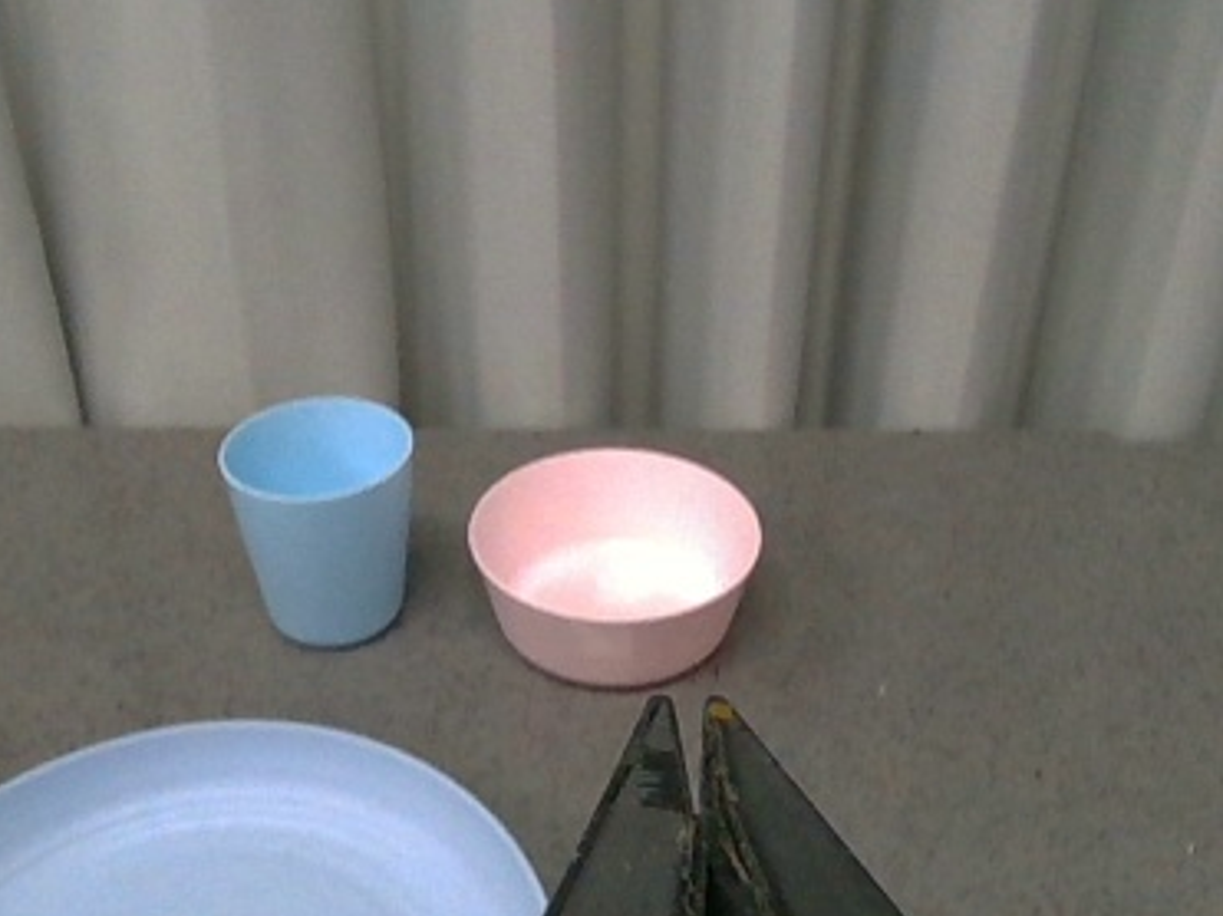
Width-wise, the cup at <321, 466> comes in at 66 mm.
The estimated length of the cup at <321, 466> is 105 mm.
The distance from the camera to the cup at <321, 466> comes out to 567 mm.
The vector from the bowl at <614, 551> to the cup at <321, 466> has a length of 136 mm.
